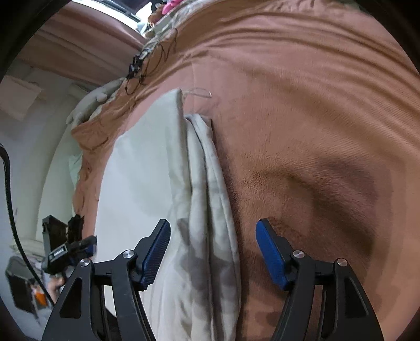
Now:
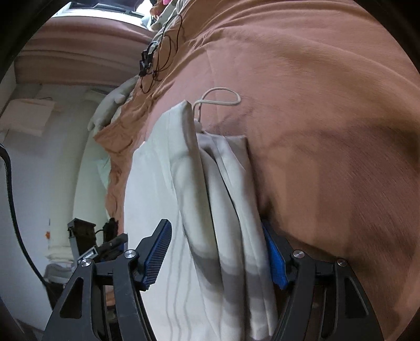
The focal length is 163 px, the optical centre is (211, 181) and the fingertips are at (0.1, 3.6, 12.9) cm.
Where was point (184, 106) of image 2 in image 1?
[179, 91]
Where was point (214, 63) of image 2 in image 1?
[196, 75]
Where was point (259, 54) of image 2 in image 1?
[229, 71]
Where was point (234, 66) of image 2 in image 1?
[211, 78]
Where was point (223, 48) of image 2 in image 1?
[205, 63]
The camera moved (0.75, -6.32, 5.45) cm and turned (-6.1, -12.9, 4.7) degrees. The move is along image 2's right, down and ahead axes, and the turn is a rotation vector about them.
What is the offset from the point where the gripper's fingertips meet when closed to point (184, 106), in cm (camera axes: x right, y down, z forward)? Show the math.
In image 1: (179, 91)
Lens distortion: too large to triangulate
Depth ≈ 11.1 cm
Right of the camera ≈ -2.0 cm
Down from the camera ≈ -5.6 cm
From the fingertips = (right, down, depth) − fingertips = (-2.0, -5.6, 11.1) − (0.1, 3.6, 12.9) = (-2.1, -9.2, -1.8) cm
Between the fingers? no
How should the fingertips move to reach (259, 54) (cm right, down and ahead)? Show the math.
In image 1: (229, 71)
Lens distortion: too large to triangulate
Depth ≈ 12.1 cm
Right of the camera ≈ 4.8 cm
Down from the camera ≈ -12.8 cm
From the fingertips = (right, down, depth) − fingertips = (4.8, -12.8, 12.1) − (0.1, 3.6, 12.9) = (4.7, -16.4, -0.8) cm
Between the fingers? no
